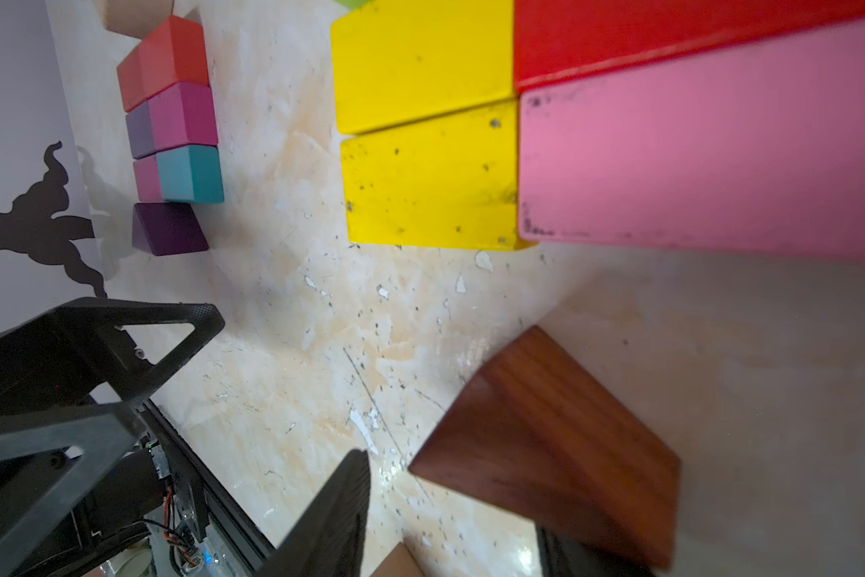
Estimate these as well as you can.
How far must the arm move sideways so the gripper is aligned with the green block seen at (190, 178)? [inches] Round it. Reply in plain English. Answer: The TCP must translate sideways to align with the green block seen at (190, 178), by 6 inches to the left.
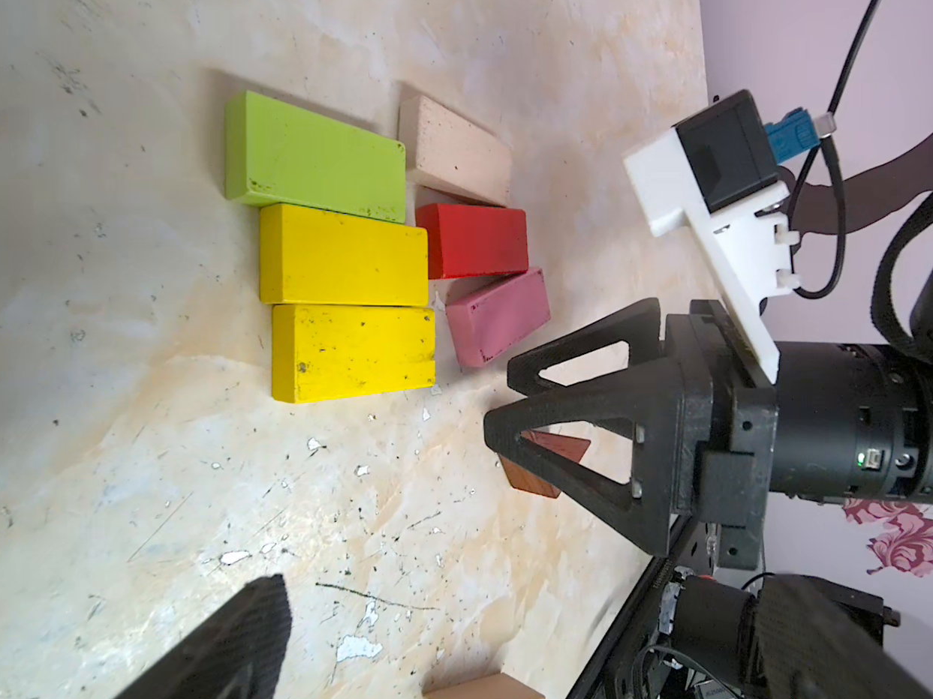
How far must the arm move sideways so the gripper is aligned with the green block seen at (299, 158)? [inches] Round it. Reply in plain English. Answer: The TCP must translate sideways to align with the green block seen at (299, 158), by 3 inches to the left.
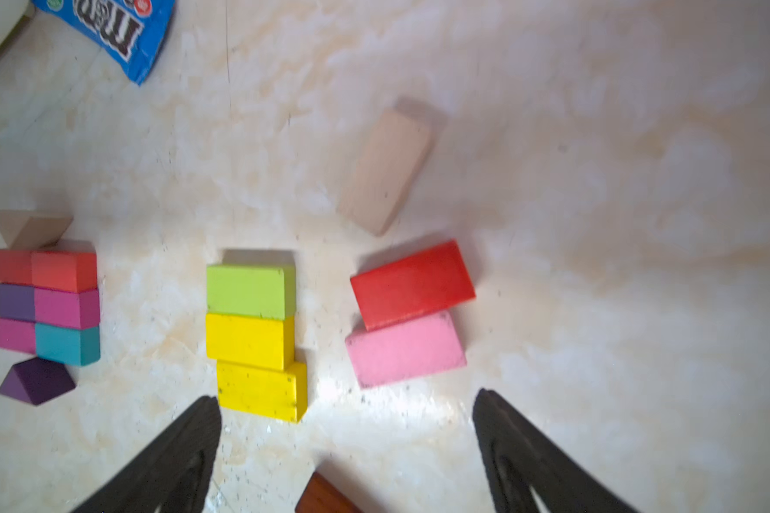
How far must the arm move sideways so the gripper is aligned with the blue packet? [inches] Round it. Reply in plain English. Answer: The TCP must translate sideways to align with the blue packet, by 6 inches to the left.
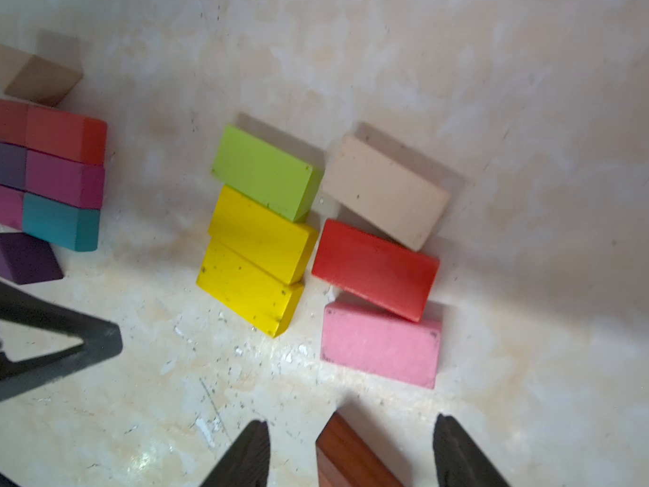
How far must the arm move sideways so the gripper is aligned with the green block seen at (255, 168)? [inches] Round it. Reply in plain English. Answer: The TCP must translate sideways to align with the green block seen at (255, 168), by 2 inches to the left.
